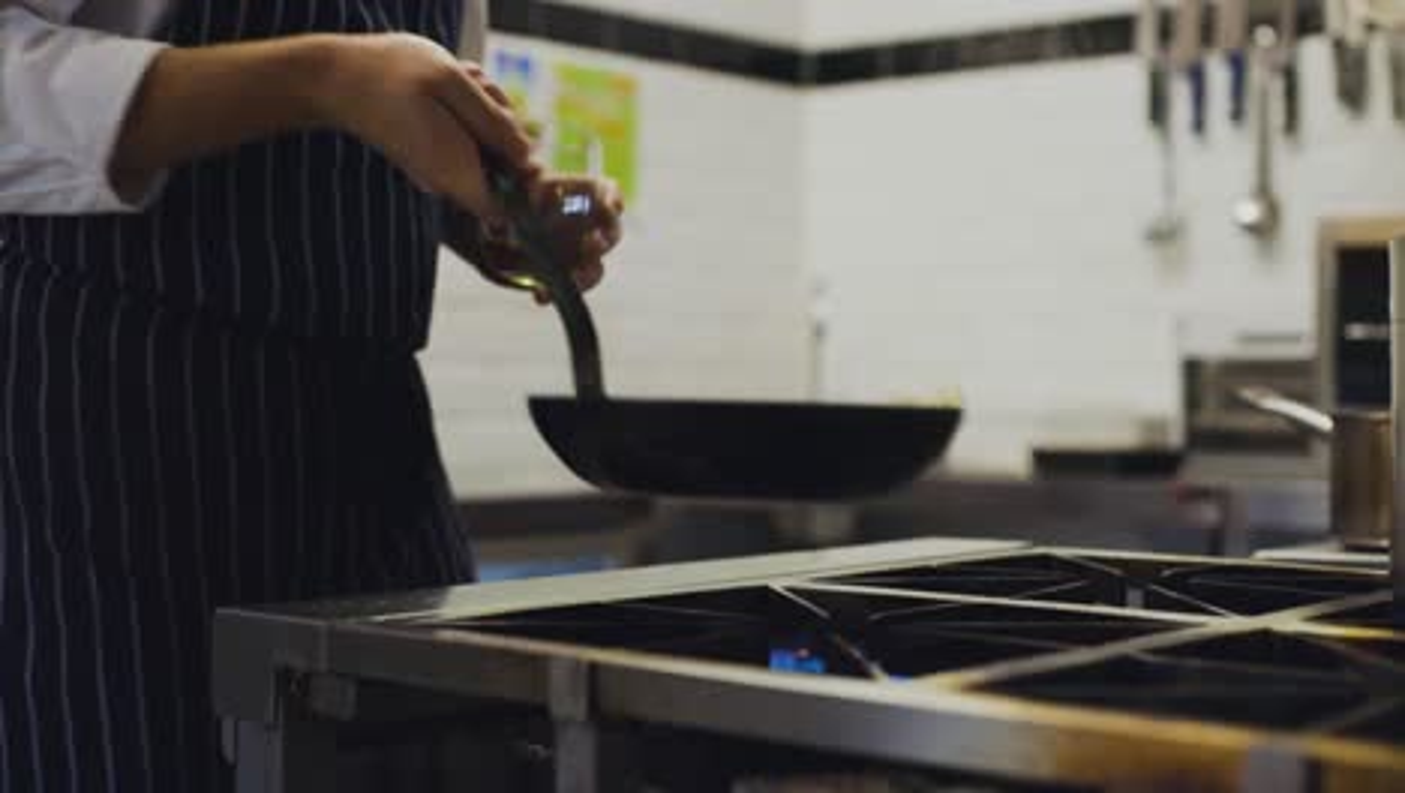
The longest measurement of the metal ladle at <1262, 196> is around 0.3 m.
